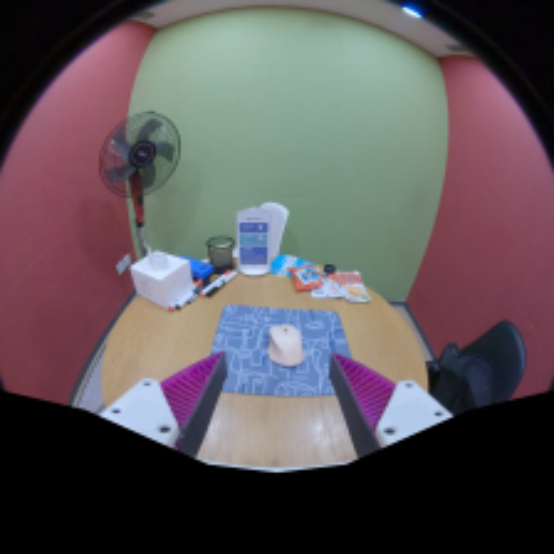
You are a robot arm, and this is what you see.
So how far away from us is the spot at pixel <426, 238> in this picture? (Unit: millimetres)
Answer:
1449 mm.
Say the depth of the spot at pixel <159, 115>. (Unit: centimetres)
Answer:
69.5 cm.
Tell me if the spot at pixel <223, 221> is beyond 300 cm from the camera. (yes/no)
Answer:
No.
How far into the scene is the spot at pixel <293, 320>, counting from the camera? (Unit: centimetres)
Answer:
52.6 cm.
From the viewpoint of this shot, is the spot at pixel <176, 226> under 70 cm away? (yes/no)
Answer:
No.
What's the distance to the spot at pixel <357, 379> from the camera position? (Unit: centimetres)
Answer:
11.5 cm.
